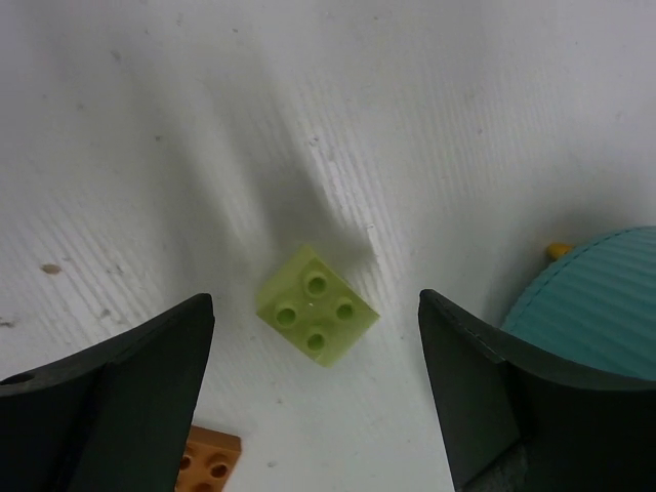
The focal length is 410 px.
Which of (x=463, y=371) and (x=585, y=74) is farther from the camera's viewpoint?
(x=585, y=74)

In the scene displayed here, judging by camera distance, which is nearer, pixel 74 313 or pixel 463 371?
pixel 463 371

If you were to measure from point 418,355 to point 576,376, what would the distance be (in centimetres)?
13.0

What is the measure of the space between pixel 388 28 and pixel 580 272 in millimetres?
123

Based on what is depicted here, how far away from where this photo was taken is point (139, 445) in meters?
0.091

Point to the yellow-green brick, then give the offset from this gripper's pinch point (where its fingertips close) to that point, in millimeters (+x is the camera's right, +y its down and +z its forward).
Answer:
(316, 318), offset (0, 7, 6)

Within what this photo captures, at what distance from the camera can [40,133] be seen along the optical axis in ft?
0.441

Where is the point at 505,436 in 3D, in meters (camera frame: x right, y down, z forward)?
(0.033, 0.035, 0.076)

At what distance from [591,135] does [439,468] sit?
18.7cm

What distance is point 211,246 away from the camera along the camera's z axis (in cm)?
15.8

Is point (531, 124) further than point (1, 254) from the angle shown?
Yes

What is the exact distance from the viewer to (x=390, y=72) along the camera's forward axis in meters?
0.157

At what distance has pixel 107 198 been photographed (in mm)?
145

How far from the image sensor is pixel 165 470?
10.5cm

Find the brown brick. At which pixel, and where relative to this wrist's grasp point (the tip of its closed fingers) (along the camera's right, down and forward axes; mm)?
(210, 460), offset (-46, 71, 23)

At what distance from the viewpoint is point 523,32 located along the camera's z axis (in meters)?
0.165

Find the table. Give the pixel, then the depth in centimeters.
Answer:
(431, 113), 16.5 centimeters

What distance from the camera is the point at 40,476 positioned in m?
0.064

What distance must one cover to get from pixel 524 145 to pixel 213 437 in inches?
7.42

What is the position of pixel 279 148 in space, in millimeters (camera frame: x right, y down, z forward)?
(-19, -38, 154)
